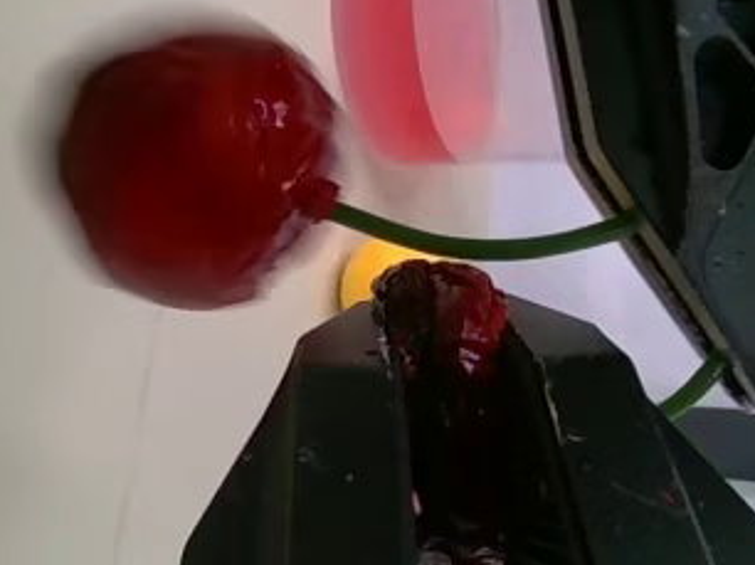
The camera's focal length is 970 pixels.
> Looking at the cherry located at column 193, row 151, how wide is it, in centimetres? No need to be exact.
Looks like 3 centimetres.
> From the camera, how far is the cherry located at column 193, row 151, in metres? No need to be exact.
The cherry located at column 193, row 151 sits about 0.09 metres away.
